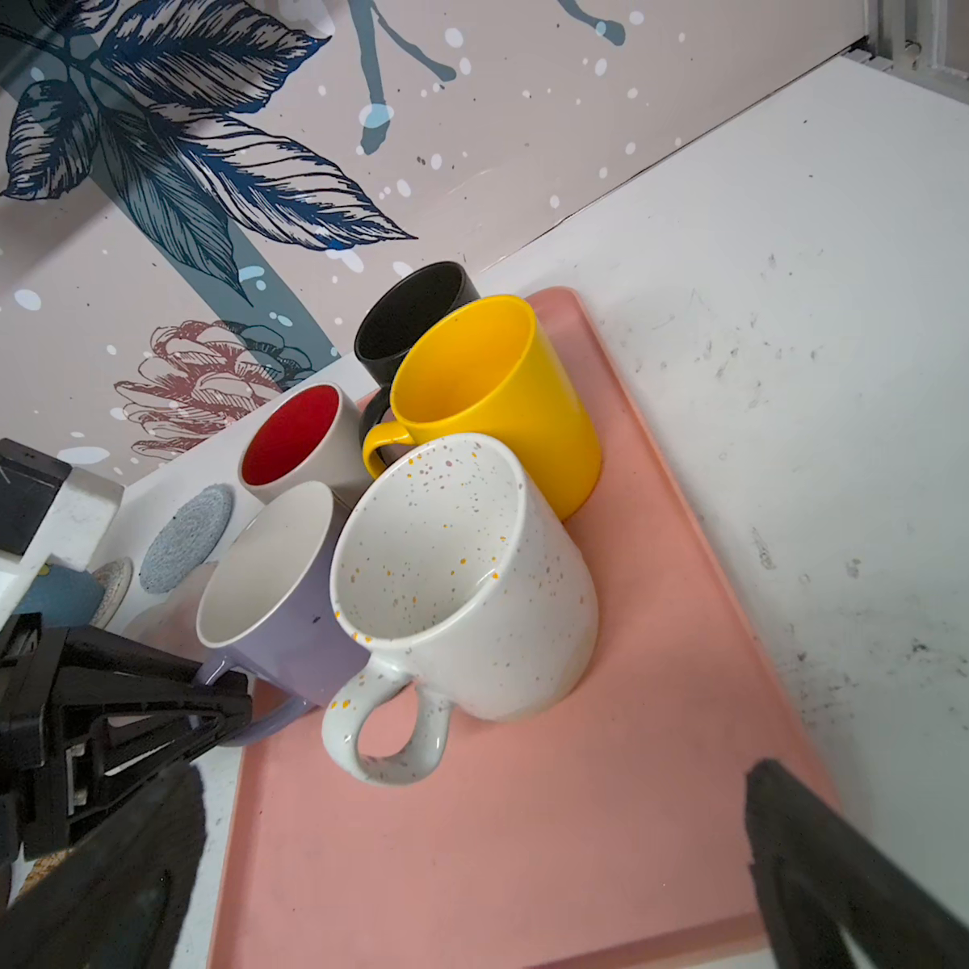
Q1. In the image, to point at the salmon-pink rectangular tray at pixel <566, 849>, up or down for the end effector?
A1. Down

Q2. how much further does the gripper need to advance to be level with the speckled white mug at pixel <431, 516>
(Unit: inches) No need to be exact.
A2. About 6 in

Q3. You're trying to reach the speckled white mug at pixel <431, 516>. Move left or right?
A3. Left

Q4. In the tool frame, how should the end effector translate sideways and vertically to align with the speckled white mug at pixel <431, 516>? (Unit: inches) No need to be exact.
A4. Left by 1 in and down by 2 in

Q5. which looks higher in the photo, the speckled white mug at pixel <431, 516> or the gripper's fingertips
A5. The speckled white mug at pixel <431, 516>

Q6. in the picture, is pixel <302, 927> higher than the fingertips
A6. No

